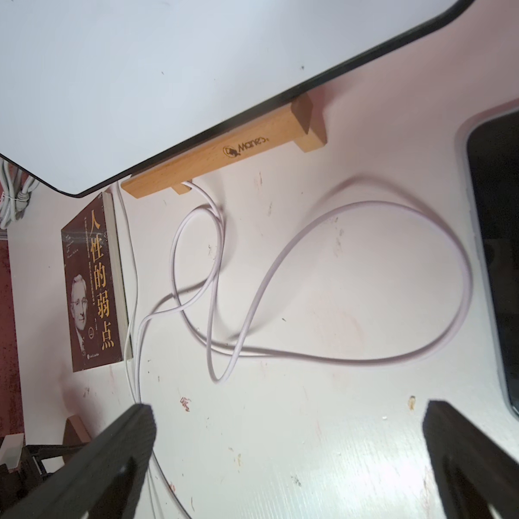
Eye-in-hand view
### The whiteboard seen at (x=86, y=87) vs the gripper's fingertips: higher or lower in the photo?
higher

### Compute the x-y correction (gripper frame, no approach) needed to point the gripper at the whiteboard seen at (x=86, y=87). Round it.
14 cm left; 9 cm up

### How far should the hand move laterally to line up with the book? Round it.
26 cm left

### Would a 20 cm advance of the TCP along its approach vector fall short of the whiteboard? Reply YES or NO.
NO

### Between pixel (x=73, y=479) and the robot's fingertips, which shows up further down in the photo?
pixel (x=73, y=479)

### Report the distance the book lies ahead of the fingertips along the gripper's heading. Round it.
about 26 cm

